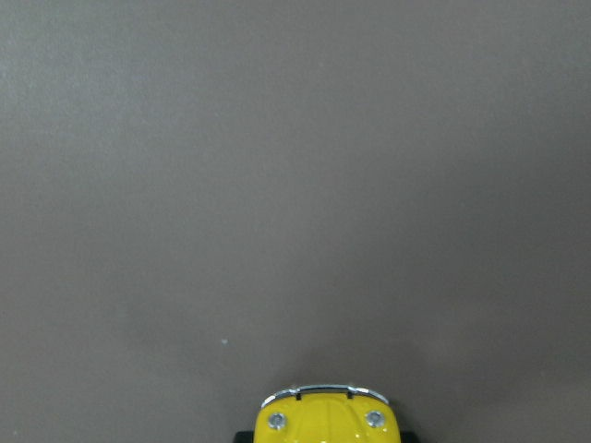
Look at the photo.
quick check: the surface at (111, 142) or the surface at (500, 388) closer to cam?
surface at (500, 388)
What's the z-distance of the surface at (322, 22) from the camera? (Unit: inches) Number only.
7.0
distance the surface at (507, 217) and the surface at (228, 151)
(Unit: inches) Number only.
4.4
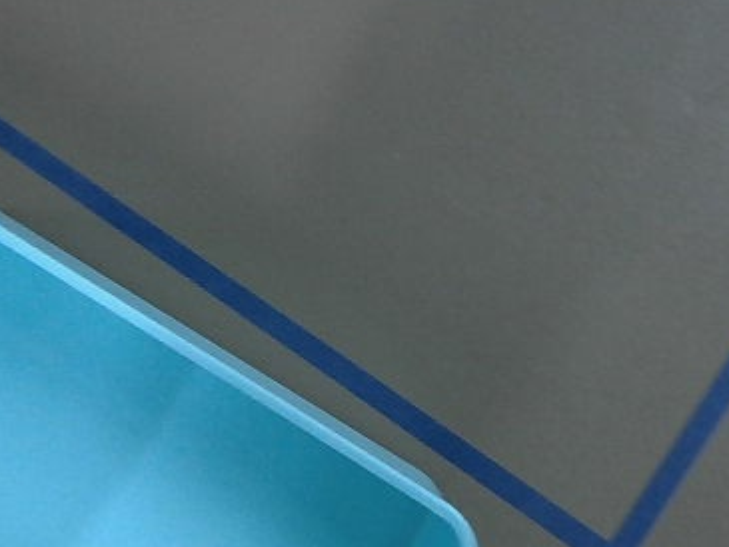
What's the z-distance of the surface at (622, 240) from the camera? (Unit: inches) Number only.
13.8
distance the surface at (622, 240) and the surface at (126, 124)
(Unit: inches) Number only.
8.0
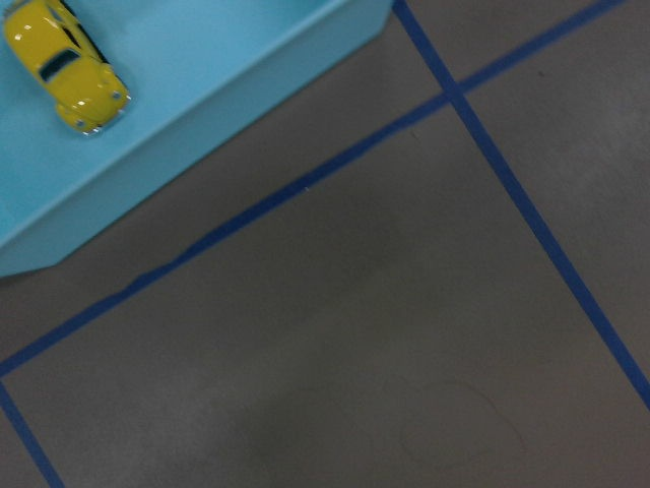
What's the z-distance of the surface at (445, 64) from the camera? (Unit: inches) Number only.
12.9
distance the surface at (445, 64) and the surface at (382, 289)
(Unit: inches) Number only.
6.4
